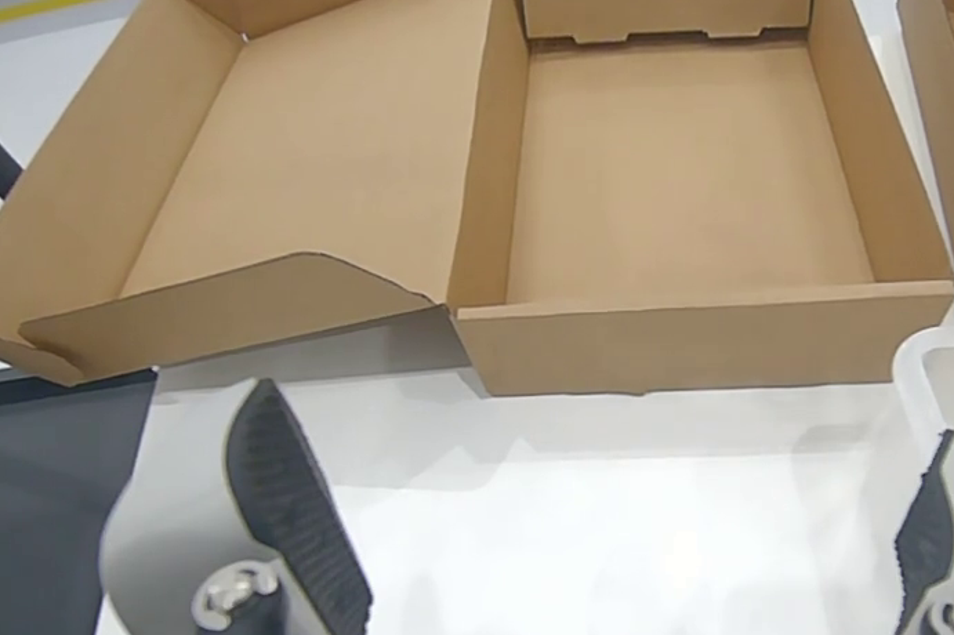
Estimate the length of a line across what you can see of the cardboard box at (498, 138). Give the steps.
Real size ≈ 45.4 cm
Edge pixels: (54, 129), (907, 148)
Size in pixels = √((907 − 54)² + (148 − 129)²) = 853 px
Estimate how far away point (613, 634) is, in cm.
26.9
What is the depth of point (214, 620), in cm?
8.0
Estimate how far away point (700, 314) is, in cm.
27.5
